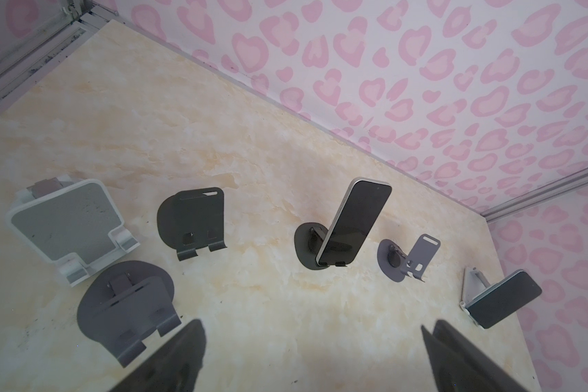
the black stand at (190, 213) how wide
Answer in metres. Tell me briefly. -> Around 0.092 m, I'd say.
Compute the real length of the black phone at (367, 194). Answer in metres. Tell me briefly. -> 0.146 m or so.
Please compute the straight-line distance between the dark round phone stand at (307, 239) and the grey phone stand at (404, 265). Answer in metres. Tell me briefly. -> ~0.191 m
Which sits in front relative to the camera, the black stand at (190, 213) or the dark round phone stand at (307, 239)? Tell me briefly. -> The black stand is closer to the camera.
